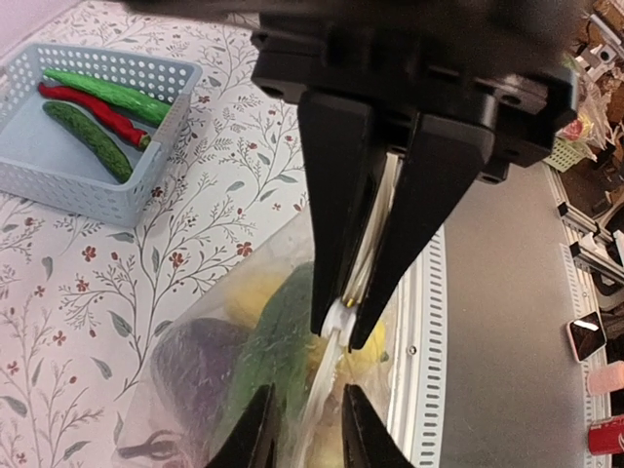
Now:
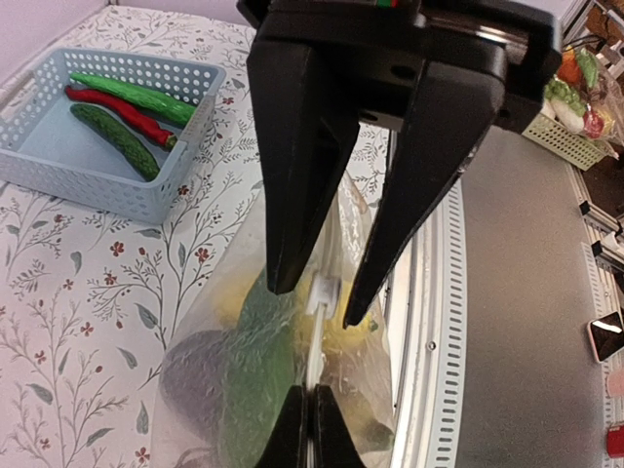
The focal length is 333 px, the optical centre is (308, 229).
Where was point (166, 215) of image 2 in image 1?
[139, 219]
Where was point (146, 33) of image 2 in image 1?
[122, 29]
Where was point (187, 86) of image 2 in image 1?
[162, 84]
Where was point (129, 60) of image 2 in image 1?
[103, 57]
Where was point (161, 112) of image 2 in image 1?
[134, 111]
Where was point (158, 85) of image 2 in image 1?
[132, 82]
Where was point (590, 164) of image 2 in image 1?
[568, 165]
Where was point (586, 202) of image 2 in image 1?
[564, 203]
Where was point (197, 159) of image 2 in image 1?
[171, 159]
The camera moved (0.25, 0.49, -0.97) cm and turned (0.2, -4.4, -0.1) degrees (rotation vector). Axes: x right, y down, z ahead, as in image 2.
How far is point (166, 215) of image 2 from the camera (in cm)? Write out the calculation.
Match in image 1: (139, 219)
Lens distortion: too large to triangulate
Estimated depth ≈ 34.6 cm
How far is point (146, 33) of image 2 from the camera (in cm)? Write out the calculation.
Match in image 1: (122, 29)
Lens distortion: too large to triangulate
Estimated depth ≈ 53.4 cm
